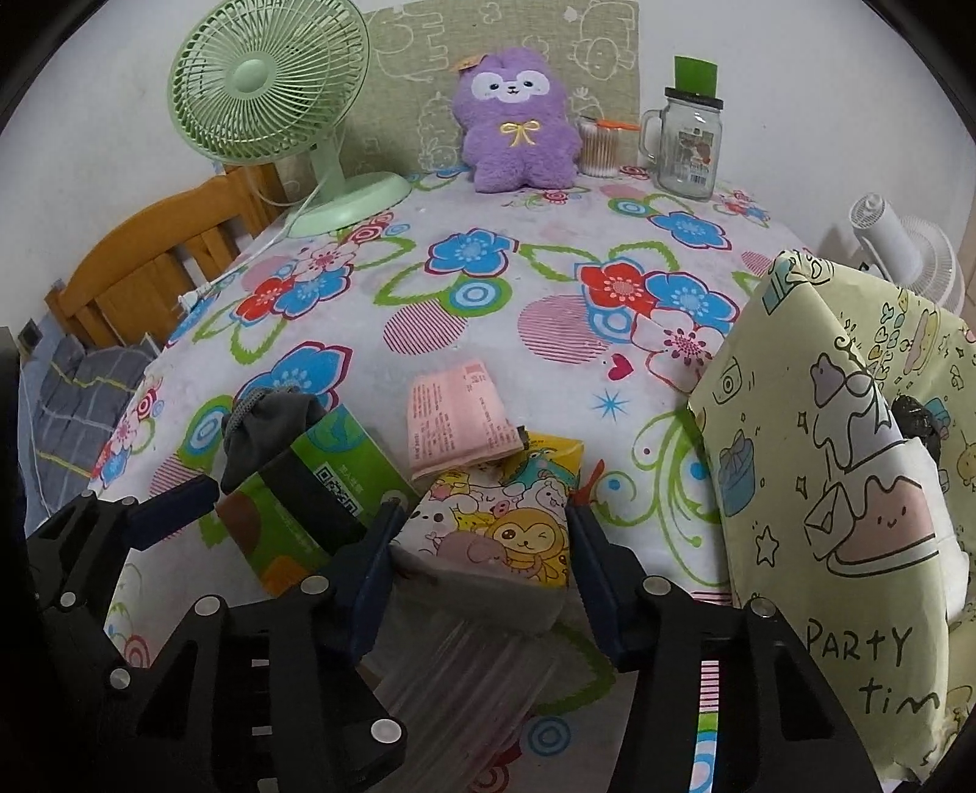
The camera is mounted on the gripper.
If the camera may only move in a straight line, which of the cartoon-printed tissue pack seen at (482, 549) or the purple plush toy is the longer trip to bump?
The purple plush toy.
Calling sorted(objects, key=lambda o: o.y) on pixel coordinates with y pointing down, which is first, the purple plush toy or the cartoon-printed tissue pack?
The purple plush toy.
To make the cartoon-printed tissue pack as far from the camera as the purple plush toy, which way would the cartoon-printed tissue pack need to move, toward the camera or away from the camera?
Away from the camera.
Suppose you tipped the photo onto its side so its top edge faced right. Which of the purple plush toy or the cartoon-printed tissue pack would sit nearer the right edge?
The purple plush toy.
